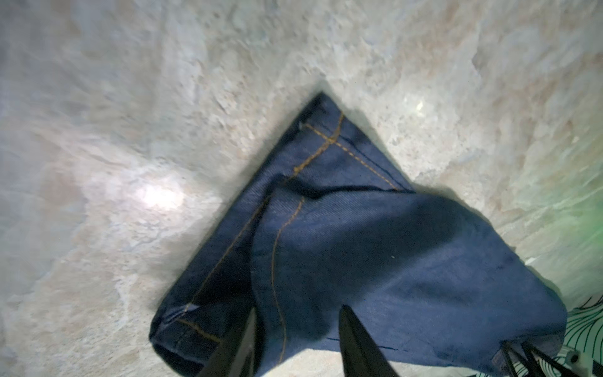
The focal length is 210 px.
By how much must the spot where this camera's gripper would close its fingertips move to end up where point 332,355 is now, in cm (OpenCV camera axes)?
(4.4, 12.9, 15.9)

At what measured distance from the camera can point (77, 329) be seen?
0.399ft

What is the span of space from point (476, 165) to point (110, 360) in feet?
0.923

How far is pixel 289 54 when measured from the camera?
0.081 meters

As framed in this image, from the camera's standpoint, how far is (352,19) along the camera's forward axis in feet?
0.265

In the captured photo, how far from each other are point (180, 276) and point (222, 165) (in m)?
0.069

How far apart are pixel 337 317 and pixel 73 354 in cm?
16.5

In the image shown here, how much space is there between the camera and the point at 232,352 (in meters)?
0.066

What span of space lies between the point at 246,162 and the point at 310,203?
37 millimetres

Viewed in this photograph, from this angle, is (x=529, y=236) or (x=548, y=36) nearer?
(x=548, y=36)

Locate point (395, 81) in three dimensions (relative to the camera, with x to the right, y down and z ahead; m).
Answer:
(0.046, -0.049, 0.098)

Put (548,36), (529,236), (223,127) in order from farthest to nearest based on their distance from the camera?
(529,236) → (548,36) → (223,127)

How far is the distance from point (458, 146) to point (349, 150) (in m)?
0.083

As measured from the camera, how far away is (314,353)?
23.7 centimetres

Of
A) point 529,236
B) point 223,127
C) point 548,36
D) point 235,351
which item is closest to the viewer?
point 235,351

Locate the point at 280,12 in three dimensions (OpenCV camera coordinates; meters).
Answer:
(-0.006, -0.059, 0.074)

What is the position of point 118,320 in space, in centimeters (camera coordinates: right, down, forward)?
(-10.7, 7.1, 12.7)

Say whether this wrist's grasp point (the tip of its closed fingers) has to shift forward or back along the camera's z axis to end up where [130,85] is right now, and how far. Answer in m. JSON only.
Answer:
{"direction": "back", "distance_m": 0.022}

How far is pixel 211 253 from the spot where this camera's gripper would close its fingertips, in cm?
5.3

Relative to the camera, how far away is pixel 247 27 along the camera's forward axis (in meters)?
0.073

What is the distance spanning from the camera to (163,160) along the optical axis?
0.088m

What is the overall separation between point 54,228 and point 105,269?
0.028 meters

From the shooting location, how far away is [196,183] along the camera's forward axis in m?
0.097

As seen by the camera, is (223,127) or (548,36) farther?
(548,36)

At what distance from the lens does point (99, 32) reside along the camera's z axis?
0.210 feet

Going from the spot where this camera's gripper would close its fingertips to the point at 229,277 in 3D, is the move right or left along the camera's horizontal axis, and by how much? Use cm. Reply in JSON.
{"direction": "left", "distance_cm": 3.9}

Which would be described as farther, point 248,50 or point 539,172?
point 539,172
